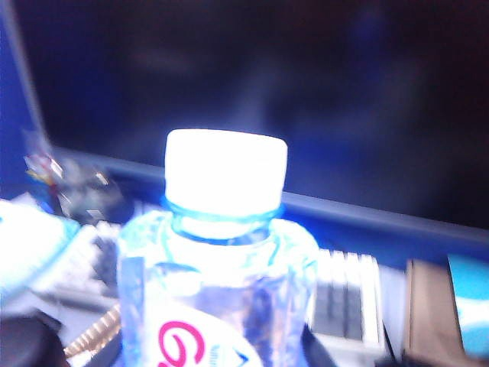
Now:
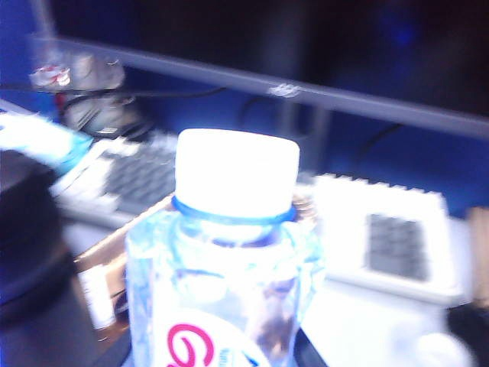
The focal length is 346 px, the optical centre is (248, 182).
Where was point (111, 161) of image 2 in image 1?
[97, 245]
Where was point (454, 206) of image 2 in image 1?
[391, 261]
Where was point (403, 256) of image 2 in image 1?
[340, 317]
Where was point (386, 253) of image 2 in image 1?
[326, 315]
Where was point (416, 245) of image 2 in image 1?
[351, 305]
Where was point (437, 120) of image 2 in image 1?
[349, 212]
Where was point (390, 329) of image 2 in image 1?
out of view
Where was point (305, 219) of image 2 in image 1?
hidden
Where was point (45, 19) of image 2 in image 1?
[36, 134]
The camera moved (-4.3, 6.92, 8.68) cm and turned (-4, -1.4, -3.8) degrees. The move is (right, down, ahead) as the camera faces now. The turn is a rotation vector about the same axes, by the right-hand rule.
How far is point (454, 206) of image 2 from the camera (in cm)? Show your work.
Same point in image 1: (391, 261)
Lens distortion: small
With the camera's turn undone = (391, 261) rotated by (4, 1.4, 3.8) degrees = (394, 246)
Parallax in x = 394 - 454 = -60 px
Pixels from centre = 394 - 248 = 146 px
Depth = (focal length * move right - pixels from centre * move ahead) / parallax = (346 * (-4.3) - 146 * 8.68) / (-60) = (-1487.8 - 1267.28) / (-60) = -2755.08 / (-60) = 45.9 cm
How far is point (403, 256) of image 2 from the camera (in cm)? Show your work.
Same point in image 1: (340, 317)
Lens distortion: small
With the camera's turn undone = (340, 317) rotated by (4, 1.4, 3.8) degrees = (338, 297)
Parallax in x = 338 - 403 = -65 px
Pixels from centre = 338 - 248 = 90 px
Depth = (focal length * move right - pixels from centre * move ahead) / parallax = (346 * (-4.3) - 90 * 8.68) / (-65) = (-1487.8 - 781.2) / (-65) = -2269 / (-65) = 34.9 cm
